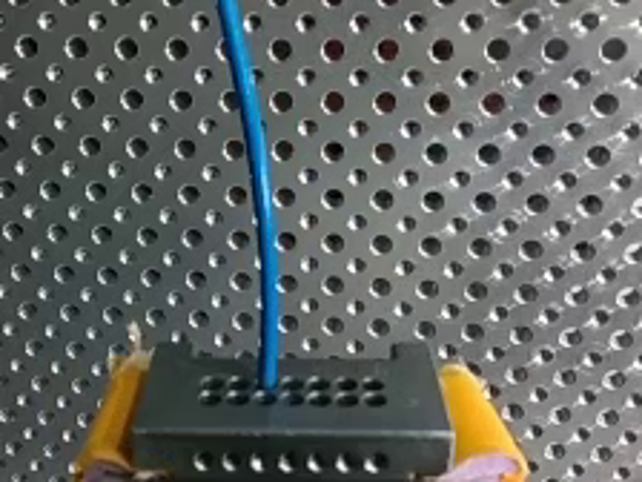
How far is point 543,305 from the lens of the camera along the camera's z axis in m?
0.36

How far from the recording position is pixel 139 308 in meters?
0.39

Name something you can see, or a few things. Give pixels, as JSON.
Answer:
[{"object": "black connector", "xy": [290, 411]}, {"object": "blue cable", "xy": [256, 185]}]

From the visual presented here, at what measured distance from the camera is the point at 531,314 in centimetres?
36.7

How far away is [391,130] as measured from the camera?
339 millimetres

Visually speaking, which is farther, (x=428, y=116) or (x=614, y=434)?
(x=614, y=434)

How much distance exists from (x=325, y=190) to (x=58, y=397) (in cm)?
17.1

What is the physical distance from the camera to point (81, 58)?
337mm

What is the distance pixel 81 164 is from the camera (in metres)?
0.36

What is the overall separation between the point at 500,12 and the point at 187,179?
5.41 inches

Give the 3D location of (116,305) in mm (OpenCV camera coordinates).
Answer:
(-93, 29, 385)

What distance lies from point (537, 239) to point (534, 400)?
0.259ft

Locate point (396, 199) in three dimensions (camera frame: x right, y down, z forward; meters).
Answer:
(0.031, -0.017, 0.350)

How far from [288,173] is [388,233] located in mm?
48

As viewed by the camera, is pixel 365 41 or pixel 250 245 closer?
pixel 365 41

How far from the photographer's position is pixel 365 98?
0.33 meters

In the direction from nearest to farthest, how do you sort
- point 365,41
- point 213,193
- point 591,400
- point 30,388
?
1. point 365,41
2. point 213,193
3. point 591,400
4. point 30,388

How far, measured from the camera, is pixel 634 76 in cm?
32.2
